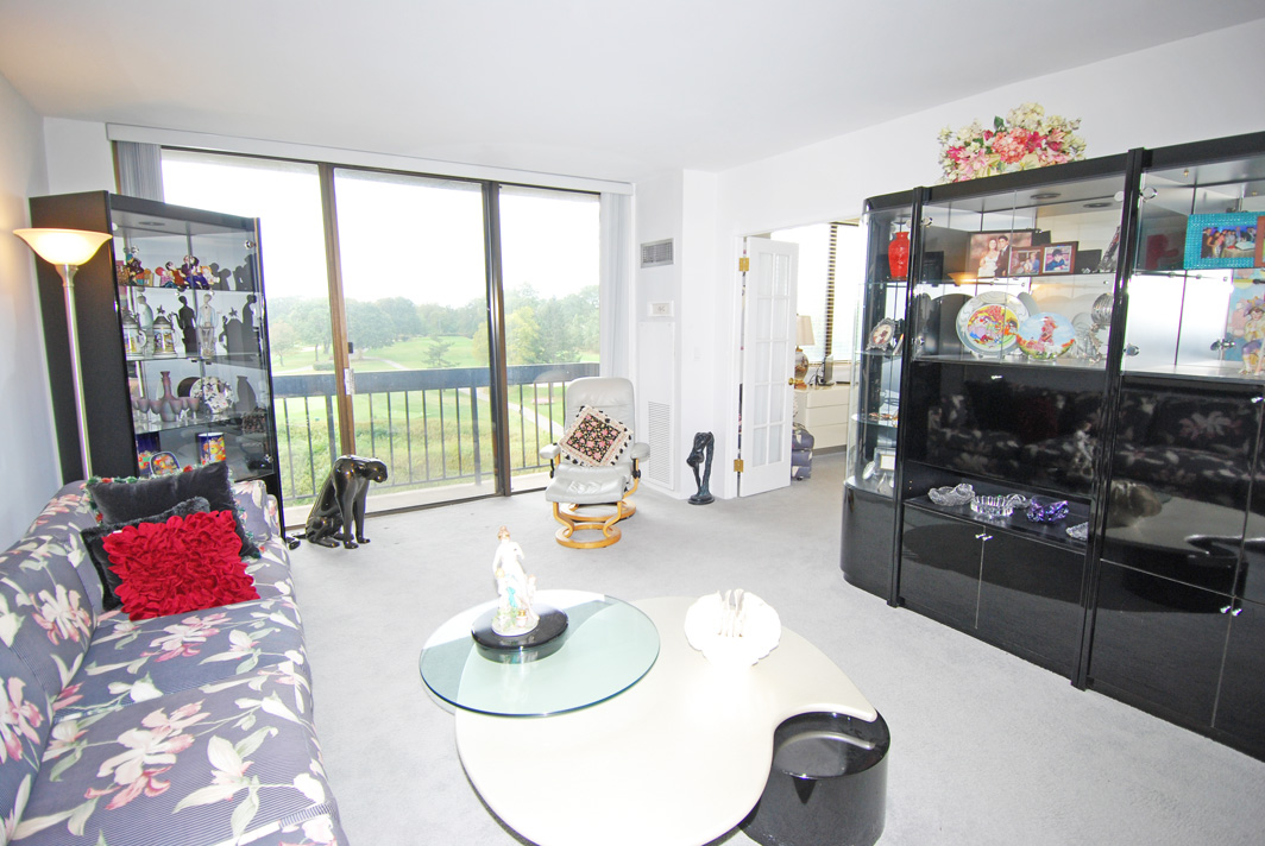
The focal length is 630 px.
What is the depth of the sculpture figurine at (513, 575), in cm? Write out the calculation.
Opposite edges: (505, 526), (505, 636)
Physical size ~ 35.3 cm
Size in pixels = 636 - 526 = 110 px
Distance = focal length * physical size / size in pixels = 630 * 35.3 / 110 = 202.2 cm
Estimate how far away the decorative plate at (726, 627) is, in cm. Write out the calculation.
Opposite edges: (684, 627), (781, 627)
Physical size ~ 31.2 cm
Size in pixels = 781 - 684 = 97 px
Distance = focal length * physical size / size in pixels = 630 * 31.2 / 97 = 202.6 cm
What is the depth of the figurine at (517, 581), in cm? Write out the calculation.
Opposite edges: (505, 526), (504, 636)
Physical size ~ 35.2 cm
Size in pixels = sqrt((505 - 504)**2 + (636 - 526)**2) = 110 px
Distance = focal length * physical size / size in pixels = 630 * 35.2 / 110 = 201.6 cm
